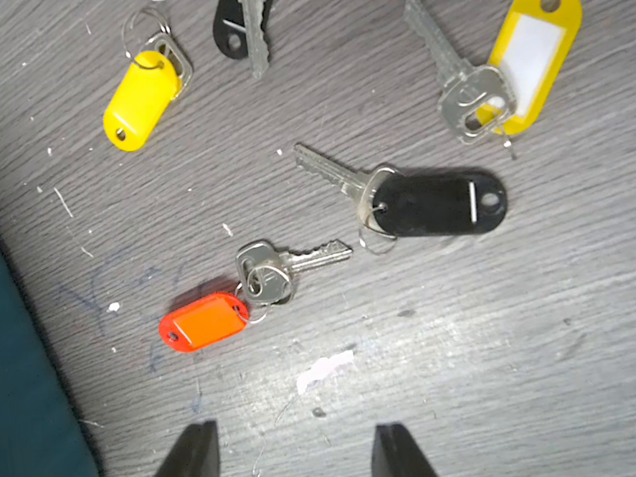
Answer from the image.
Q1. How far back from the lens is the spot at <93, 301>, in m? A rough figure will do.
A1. about 0.26 m

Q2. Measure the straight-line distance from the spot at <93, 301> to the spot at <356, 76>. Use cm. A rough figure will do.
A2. about 18 cm

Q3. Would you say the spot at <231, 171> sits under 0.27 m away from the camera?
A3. yes

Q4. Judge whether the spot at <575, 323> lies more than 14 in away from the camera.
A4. no

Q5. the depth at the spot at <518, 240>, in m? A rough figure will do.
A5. about 0.18 m

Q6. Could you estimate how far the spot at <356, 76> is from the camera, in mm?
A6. about 182 mm

